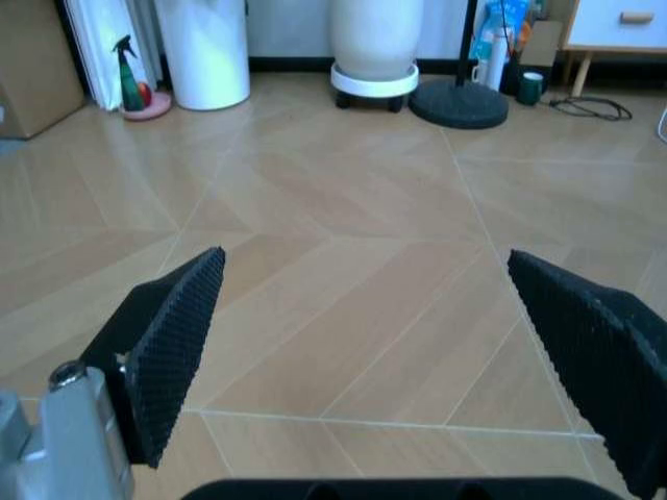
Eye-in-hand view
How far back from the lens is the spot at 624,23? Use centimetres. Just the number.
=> 144.5
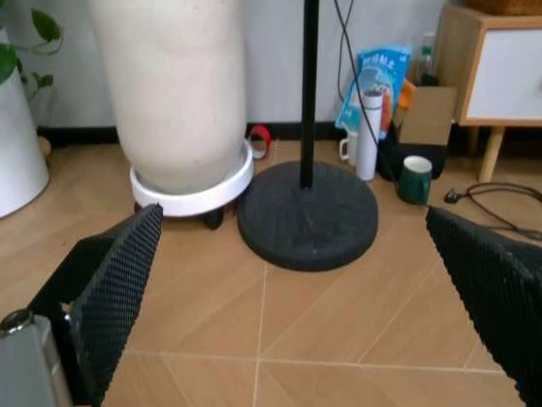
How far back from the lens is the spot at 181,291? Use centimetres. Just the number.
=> 78.7
